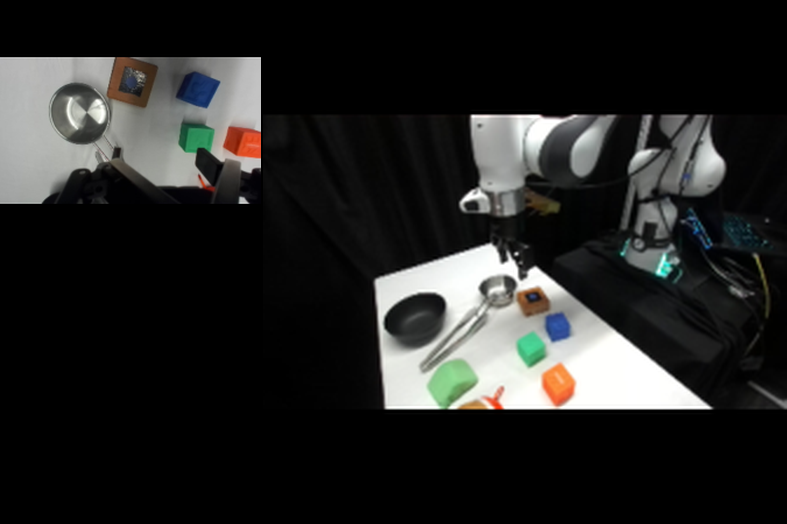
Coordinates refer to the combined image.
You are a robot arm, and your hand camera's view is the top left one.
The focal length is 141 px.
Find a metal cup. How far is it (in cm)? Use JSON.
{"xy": [79, 112], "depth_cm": 35.5}
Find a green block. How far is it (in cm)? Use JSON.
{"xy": [196, 136], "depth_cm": 31.1}
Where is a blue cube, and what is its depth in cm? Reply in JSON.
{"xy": [198, 89], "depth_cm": 28.5}
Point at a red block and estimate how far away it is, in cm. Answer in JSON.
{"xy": [244, 141], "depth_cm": 30.5}
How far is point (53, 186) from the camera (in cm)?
41.6
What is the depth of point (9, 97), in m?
0.358
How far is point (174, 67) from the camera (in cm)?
32.3
